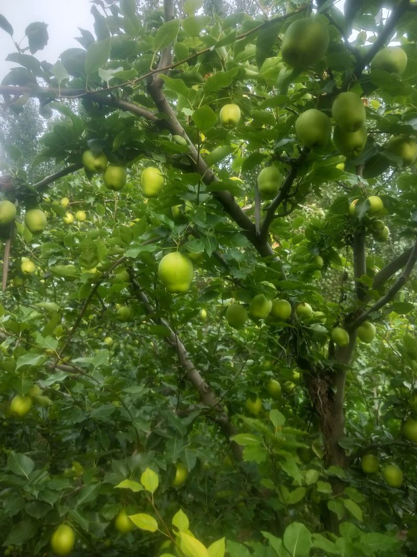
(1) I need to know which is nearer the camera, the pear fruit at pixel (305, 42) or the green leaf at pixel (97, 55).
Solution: The pear fruit
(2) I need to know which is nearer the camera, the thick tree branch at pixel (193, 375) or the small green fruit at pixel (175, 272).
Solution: The small green fruit
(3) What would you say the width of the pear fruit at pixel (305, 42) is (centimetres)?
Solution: Roughly 6.9 cm
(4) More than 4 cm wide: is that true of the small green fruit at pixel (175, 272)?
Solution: Yes
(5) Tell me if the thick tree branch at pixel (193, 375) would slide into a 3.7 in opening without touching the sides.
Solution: Yes
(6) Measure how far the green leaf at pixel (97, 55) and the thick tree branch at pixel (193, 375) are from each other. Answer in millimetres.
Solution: Roughly 913 mm
